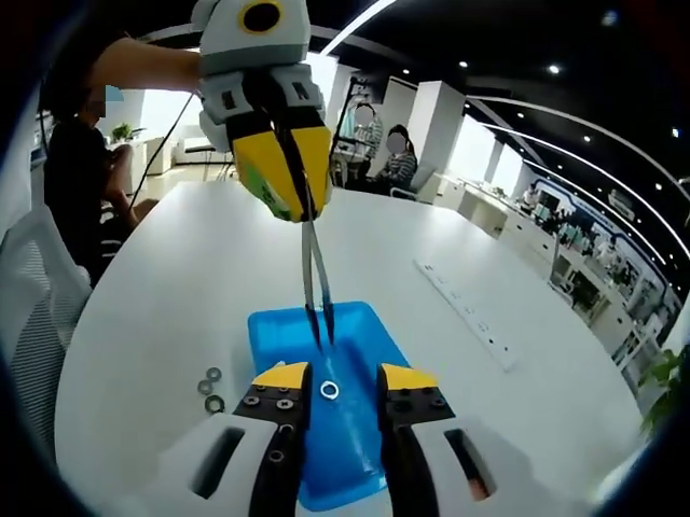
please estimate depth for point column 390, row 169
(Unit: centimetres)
It's about 209.8 cm away.
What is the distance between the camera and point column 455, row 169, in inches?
The camera is 174.6 in from point column 455, row 169.
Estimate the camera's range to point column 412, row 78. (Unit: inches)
130.3 in or so.
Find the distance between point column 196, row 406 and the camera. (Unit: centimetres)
I'd say 13.6 cm.
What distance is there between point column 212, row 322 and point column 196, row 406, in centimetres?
10.2 cm or so.
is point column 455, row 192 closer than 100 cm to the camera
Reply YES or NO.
NO
